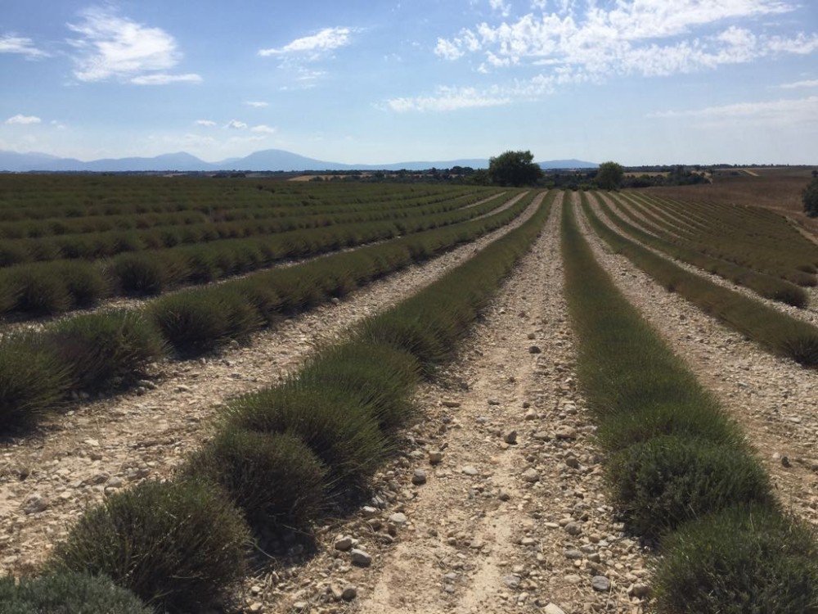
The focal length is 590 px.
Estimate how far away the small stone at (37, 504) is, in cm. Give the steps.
Endpoints: (23, 505), (48, 505)
True span: about 16.9 cm
Span in pixels = 48 - 23 = 25 px
Depth = focal length * true span / span in pixels = 590 * 16.9 / 25 = 398.8 cm
